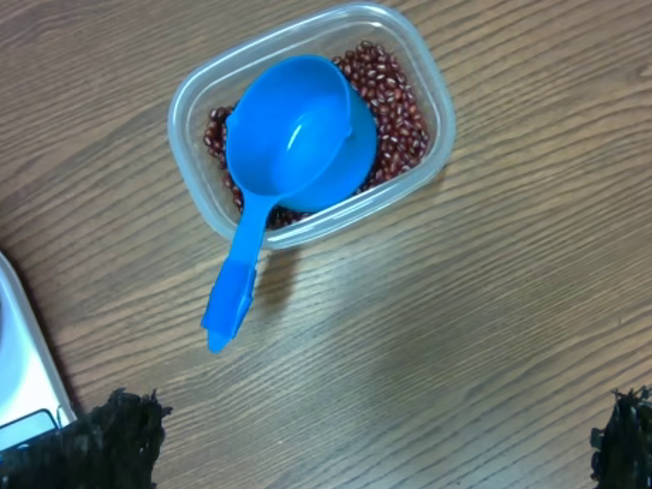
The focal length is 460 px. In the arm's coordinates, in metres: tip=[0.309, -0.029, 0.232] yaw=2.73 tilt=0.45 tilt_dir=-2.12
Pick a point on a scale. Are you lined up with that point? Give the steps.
Scale: at (4, 404)
Going straight down, the gripper lands at: (365, 306)
Gap right in the picture ≈ -0.238 m
Gap up in the picture ≈ -0.064 m
Picture right, in the arm's axes = (cos(yaw), sin(yaw)) = (cos(2.73), sin(2.73)) = (-0.916, 0.400)
Picture up, in the arm's axes = (-sin(yaw), cos(yaw)) = (-0.400, -0.916)
Move = gap right * picture right + gap up * picture up = -0.238 * (-0.916, 0.400) + (-0.064) * (-0.400, -0.916) = (0.244, -0.037) m
Target = tip + move = (0.309, -0.029) + (0.244, -0.037) = (0.553, -0.066) m
Length of the move = sqrt(0.244^2 + (-0.037)^2) = 0.247 m
Lined up (within 0.02 m)? 0.247 >= 0.02, so no
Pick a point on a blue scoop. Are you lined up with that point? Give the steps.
Blue scoop: at (300, 147)
Going straight down, the gripper lands at: (365, 306)
Gap right in the picture ≈ -0.043 m
Gap up in the picture ≈ 0.104 m
Picture right, in the arm's axes = (cos(yaw), sin(yaw)) = (cos(2.73), sin(2.73)) = (-0.916, 0.400)
Picture up, in the arm's axes = (-sin(yaw), cos(yaw)) = (-0.400, -0.916)
Move = gap right * picture right + gap up * picture up = -0.043 * (-0.916, 0.400) + 0.104 * (-0.400, -0.916) = (-0.002, -0.112) m
Target = tip + move = (0.309, -0.029) + (-0.002, -0.112) = (0.307, -0.141) m
Length of the move = sqrt((-0.002)^2 + (-0.112)^2) = 0.112 m
Lined up (within 0.02 m)? 0.112 >= 0.02, so no
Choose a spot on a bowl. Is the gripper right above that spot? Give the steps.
Bowl: at (323, 34)
Going straight down, the gripper lands at: (365, 306)
Gap right in the picture ≈ -0.029 m
Gap up in the picture ≈ 0.169 m
Picture right, in the arm's axes = (cos(yaw), sin(yaw)) = (cos(2.73), sin(2.73)) = (-0.916, 0.400)
Picture up, in the arm's axes = (-sin(yaw), cos(yaw)) = (-0.400, -0.916)
Move = gap right * picture right + gap up * picture up = -0.029 * (-0.916, 0.400) + 0.169 * (-0.400, -0.916) = (-0.041, -0.166) m
Target = tip + move = (0.309, -0.029) + (-0.041, -0.166) = (0.268, -0.195) m
Length of the move = sqrt((-0.041)^2 + (-0.166)^2) = 0.171 m
Lined up (within 0.02 m)? 0.171 >= 0.02, so no
